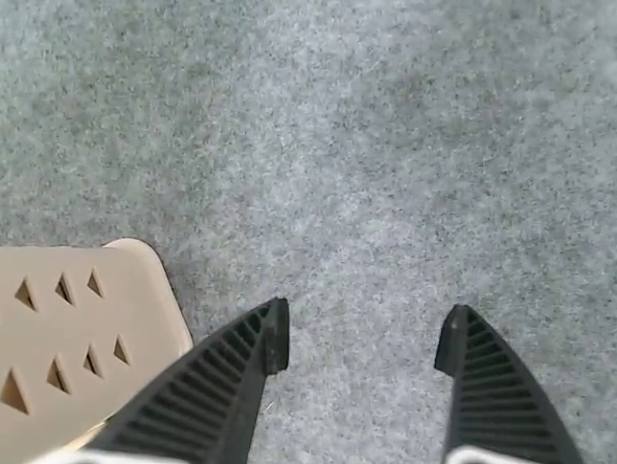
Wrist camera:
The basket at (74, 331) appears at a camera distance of 15.9 cm.
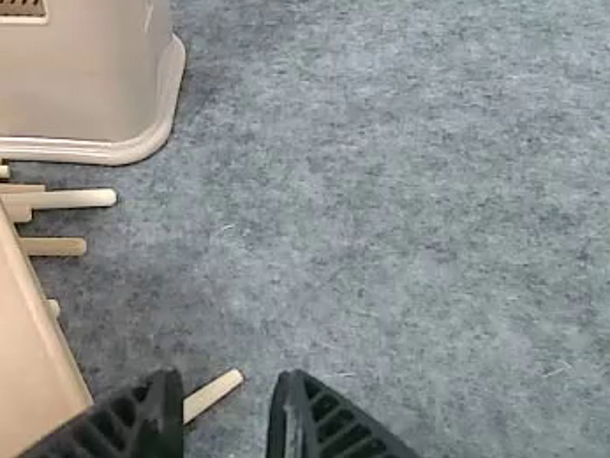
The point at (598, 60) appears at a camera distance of 30.4 cm.
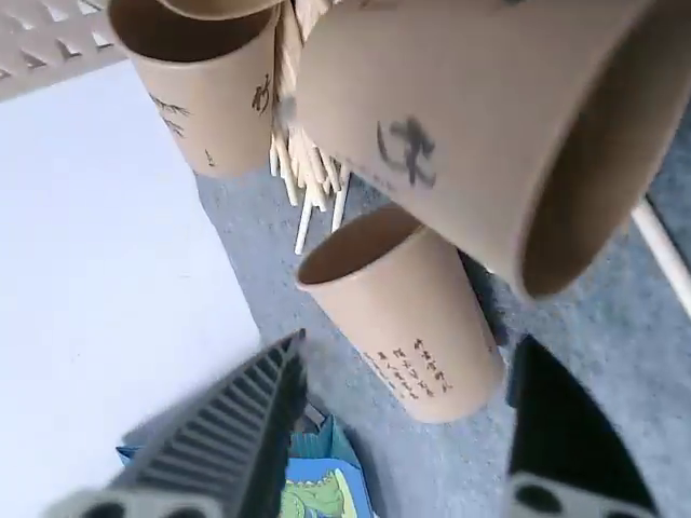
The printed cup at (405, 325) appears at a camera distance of 19.7 cm.
